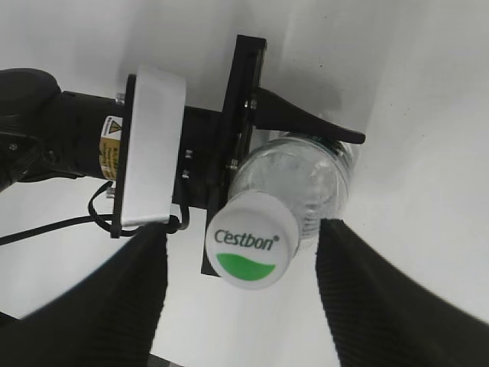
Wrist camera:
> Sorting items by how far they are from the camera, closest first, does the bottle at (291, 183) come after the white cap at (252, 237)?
yes
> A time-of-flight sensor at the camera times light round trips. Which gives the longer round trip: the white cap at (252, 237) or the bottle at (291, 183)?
the bottle
